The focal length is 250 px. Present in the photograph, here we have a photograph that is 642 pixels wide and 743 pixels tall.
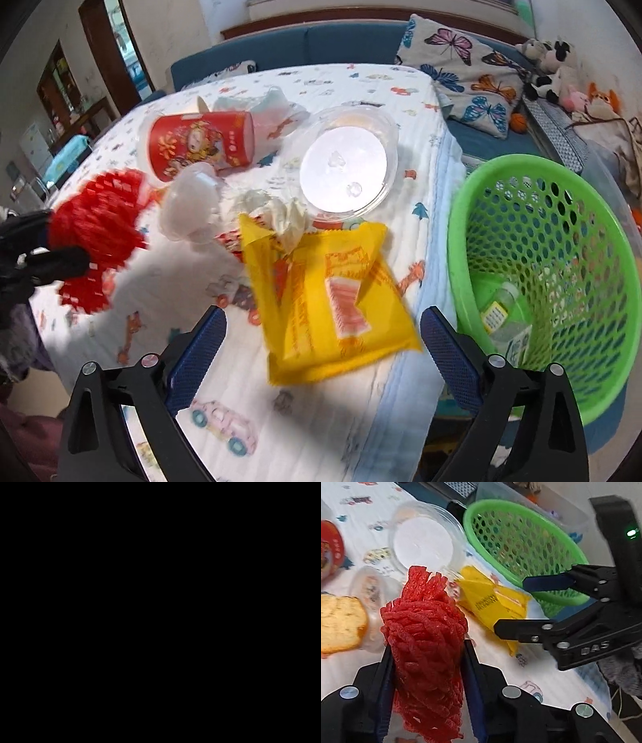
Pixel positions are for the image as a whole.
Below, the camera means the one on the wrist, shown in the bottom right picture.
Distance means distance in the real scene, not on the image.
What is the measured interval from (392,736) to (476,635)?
128mm

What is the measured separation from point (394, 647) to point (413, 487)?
1.207m

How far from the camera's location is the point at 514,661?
0.249 meters

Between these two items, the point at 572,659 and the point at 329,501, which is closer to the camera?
the point at 572,659

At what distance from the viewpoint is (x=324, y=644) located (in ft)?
0.569

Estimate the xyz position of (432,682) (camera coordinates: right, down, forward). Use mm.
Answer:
(-21, 32, 107)

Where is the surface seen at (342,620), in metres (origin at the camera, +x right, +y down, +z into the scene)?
(-0.119, 0.009, 0.191)

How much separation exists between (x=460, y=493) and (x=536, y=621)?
95.9cm

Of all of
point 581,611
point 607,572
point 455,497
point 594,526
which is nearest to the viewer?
point 581,611

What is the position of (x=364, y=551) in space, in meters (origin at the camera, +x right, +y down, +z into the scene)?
(-0.139, -0.072, 0.266)

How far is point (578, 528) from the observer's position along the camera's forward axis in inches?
30.19

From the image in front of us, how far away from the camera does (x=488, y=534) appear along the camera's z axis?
0.525 metres

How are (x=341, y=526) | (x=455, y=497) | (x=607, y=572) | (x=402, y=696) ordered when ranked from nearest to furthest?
(x=402, y=696) < (x=607, y=572) < (x=341, y=526) < (x=455, y=497)

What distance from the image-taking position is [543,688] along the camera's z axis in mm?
242

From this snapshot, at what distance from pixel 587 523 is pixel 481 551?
2.245 ft

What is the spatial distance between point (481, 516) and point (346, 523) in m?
0.266

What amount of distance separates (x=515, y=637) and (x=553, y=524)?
1.302 feet

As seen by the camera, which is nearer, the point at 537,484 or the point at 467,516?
the point at 467,516

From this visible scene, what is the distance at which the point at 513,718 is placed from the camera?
76mm

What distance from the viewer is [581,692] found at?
0.256 metres

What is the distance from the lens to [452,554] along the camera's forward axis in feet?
0.977

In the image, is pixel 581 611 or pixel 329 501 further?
pixel 329 501

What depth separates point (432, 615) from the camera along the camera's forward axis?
11.1 centimetres
